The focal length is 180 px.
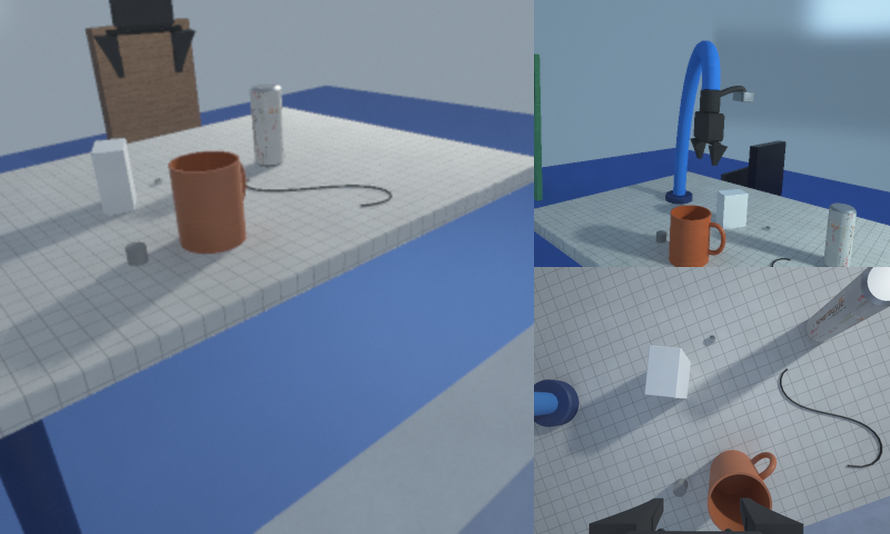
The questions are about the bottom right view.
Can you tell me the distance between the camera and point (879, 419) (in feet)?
1.086

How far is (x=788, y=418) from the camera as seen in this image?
13.21 inches

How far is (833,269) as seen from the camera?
0.333m

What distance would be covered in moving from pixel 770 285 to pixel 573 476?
53.5cm

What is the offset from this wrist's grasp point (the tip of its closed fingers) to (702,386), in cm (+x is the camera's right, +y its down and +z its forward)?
(-1.1, -11.0, 20.1)

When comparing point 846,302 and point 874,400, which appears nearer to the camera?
point 846,302

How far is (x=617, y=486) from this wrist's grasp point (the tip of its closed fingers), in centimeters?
28.5

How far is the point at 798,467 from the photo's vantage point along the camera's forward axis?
0.335 m

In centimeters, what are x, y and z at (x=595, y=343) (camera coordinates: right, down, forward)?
(-22.8, -11.1, 34.5)

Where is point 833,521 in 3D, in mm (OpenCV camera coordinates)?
(505, 503, 728)

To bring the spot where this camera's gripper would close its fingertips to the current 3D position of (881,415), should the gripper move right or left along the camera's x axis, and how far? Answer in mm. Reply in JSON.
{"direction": "right", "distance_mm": 328}

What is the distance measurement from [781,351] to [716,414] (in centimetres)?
17.3

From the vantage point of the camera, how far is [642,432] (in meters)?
0.343

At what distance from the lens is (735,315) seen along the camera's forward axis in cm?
33.8

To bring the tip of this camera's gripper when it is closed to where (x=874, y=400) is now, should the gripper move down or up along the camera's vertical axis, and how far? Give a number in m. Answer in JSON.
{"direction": "up", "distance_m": 0.083}

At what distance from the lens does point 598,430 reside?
1.133 ft

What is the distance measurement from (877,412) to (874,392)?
1.43 inches

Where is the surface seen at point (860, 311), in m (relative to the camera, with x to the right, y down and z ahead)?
(0.188, -0.113, 0.222)

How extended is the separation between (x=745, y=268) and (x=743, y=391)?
23.7 centimetres

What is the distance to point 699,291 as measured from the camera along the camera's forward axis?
0.339 m

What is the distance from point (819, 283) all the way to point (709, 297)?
0.692ft

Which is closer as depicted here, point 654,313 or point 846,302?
point 846,302

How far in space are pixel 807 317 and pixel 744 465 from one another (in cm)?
29.8

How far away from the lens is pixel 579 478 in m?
0.347
